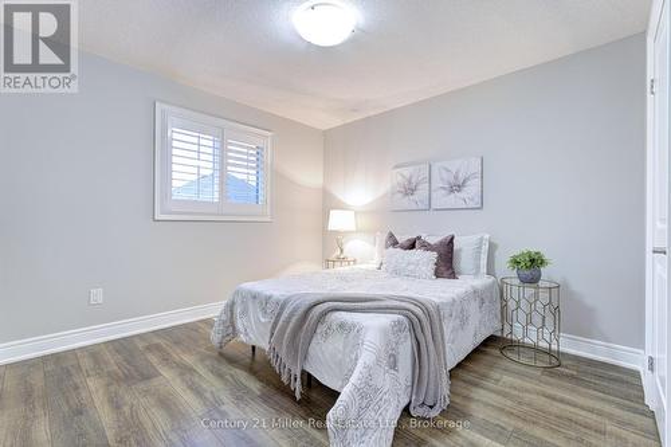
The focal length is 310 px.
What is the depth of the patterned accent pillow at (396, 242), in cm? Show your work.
Opposite edges: (385, 240), (415, 246)
Actual size ≈ 31.6 cm
Size in pixels = sqrt((415 - 385)^2 + (246 - 240)^2) = 31 px
Distance from the camera = focal length * actual size / size in pixels = 310 * 31.6 / 31 = 316.0 cm
